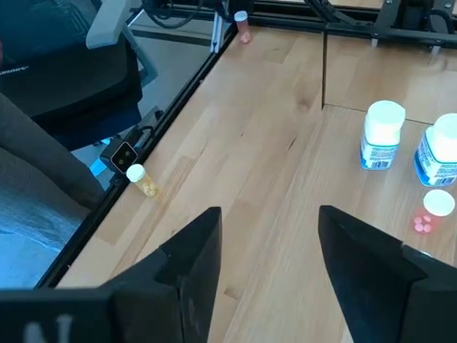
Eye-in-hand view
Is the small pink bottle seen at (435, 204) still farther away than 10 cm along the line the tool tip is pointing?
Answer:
Yes.
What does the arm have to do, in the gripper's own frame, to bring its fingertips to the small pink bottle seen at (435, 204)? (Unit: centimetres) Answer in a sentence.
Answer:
It's 17.9 cm to the right, 8.3 cm down and 17.6 cm forward.
